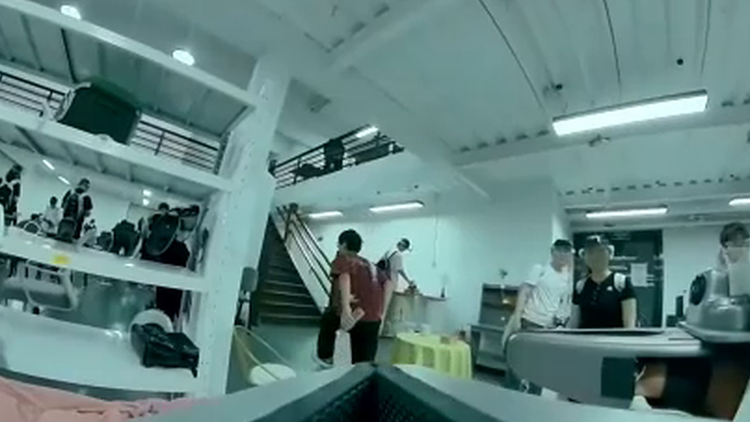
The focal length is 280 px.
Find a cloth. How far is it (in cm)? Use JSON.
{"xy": [427, 350], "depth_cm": 190.1}
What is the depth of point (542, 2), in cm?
133.3
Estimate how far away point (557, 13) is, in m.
1.375
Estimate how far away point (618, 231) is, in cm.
351.5
